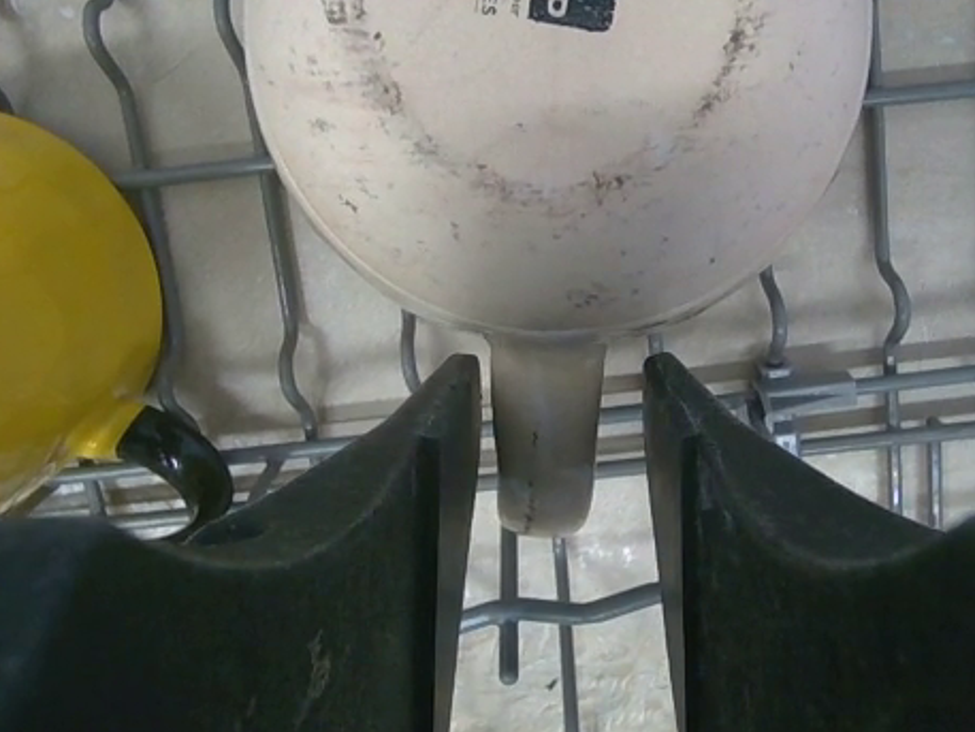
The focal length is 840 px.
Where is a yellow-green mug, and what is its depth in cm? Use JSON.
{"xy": [13, 276], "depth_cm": 15.1}
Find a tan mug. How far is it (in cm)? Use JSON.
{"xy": [560, 3], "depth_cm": 10.1}
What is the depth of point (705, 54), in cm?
10.3
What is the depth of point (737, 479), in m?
0.09
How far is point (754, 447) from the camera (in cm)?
9.9
